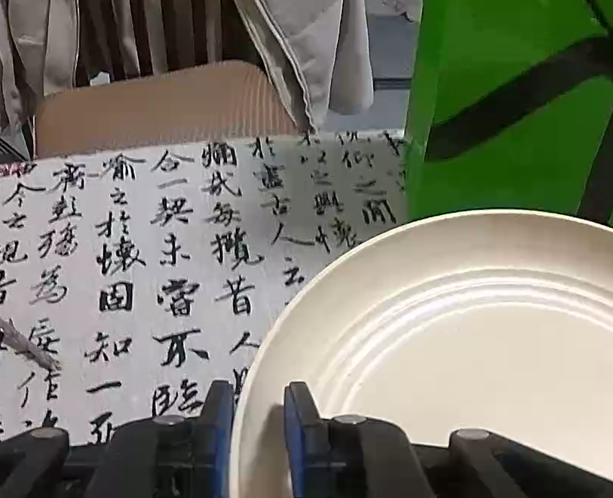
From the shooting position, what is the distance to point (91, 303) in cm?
27.5

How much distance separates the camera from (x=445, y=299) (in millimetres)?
210

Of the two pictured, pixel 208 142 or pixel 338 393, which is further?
pixel 208 142

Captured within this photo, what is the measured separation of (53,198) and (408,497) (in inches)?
12.62

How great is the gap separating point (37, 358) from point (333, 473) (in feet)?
0.65

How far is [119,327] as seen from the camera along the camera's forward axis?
0.872 feet

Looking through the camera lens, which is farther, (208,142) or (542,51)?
(208,142)

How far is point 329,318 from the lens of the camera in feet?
0.62

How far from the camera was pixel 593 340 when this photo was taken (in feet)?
0.66

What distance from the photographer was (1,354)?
24.8 cm

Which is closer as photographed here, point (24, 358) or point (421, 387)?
point (421, 387)

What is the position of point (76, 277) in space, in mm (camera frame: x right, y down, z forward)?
(-124, 15, 287)

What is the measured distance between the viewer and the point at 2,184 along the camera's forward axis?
1.123 feet

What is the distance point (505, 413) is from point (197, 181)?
0.24m

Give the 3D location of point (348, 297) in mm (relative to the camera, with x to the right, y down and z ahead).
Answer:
(15, 17, 195)

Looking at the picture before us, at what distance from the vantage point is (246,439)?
0.485 feet

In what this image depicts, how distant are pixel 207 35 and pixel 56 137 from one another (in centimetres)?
32.9
